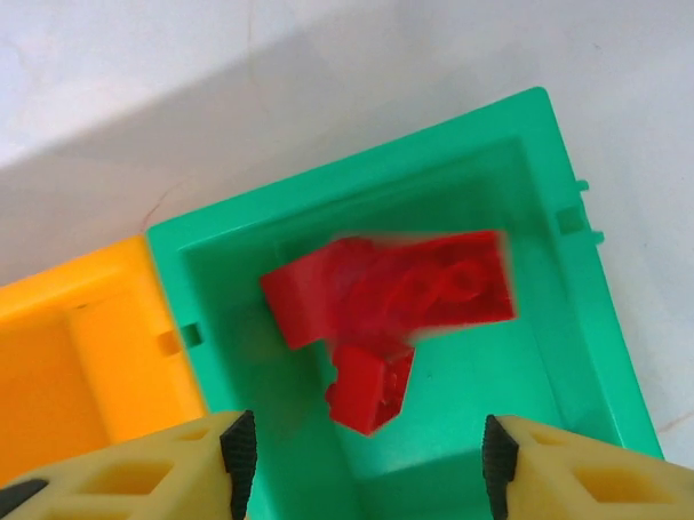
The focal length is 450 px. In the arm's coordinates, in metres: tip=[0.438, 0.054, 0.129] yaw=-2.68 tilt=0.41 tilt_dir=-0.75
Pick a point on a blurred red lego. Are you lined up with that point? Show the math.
Blurred red lego: pixel (400, 287)
Where the gripper would land: (399, 345)
Error right in the image: about 0.000 m
Error up in the image: about 0.023 m
Image right, in the arm's axes = (cos(yaw), sin(yaw)) = (cos(-2.68), sin(-2.68)) = (-0.895, -0.445)
Image up, in the arm's axes = (-sin(yaw), cos(yaw)) = (0.445, -0.895)
Move = error right * image right + error up * image up = 0.000 * (-0.895, -0.445) + 0.023 * (0.445, -0.895) = (0.010, -0.021) m
New position = tip + move = (0.438, 0.054) + (0.010, -0.021) = (0.448, 0.033) m
Length of the move = sqrt(0.010^2 + (-0.021)^2) = 0.023 m
Lined up (within 0.02 m)? 0.023 >= 0.02, so no
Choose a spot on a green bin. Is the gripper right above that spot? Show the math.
Green bin: pixel (572, 344)
Where the gripper would land: (399, 345)
Error right in the image: about 0.055 m
Error up in the image: about 0.009 m
Image right, in the arm's axes = (cos(yaw), sin(yaw)) = (cos(-2.68), sin(-2.68)) = (-0.895, -0.445)
Image up, in the arm's axes = (-sin(yaw), cos(yaw)) = (0.445, -0.895)
Move = error right * image right + error up * image up = 0.055 * (-0.895, -0.445) + 0.009 * (0.445, -0.895) = (-0.045, -0.033) m
New position = tip + move = (0.438, 0.054) + (-0.045, -0.033) = (0.393, 0.021) m
Length of the move = sqrt((-0.045)^2 + (-0.033)^2) = 0.056 m
Lined up (within 0.02 m)? 0.056 >= 0.02, so no
